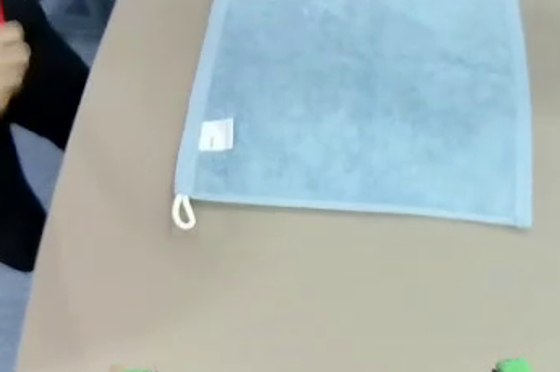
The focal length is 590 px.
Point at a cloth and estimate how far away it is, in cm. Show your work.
Position in the image: (361, 86)
Edges: (195, 83), (526, 83)
Span in pixels = 526 − 195 = 331 px
True span ≈ 35.3 cm
Depth = focal length × true span / span in pixels = 590 × 35.3 / 331 = 62.9 cm
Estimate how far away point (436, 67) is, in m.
0.603
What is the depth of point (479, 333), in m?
0.507
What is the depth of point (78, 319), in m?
0.497
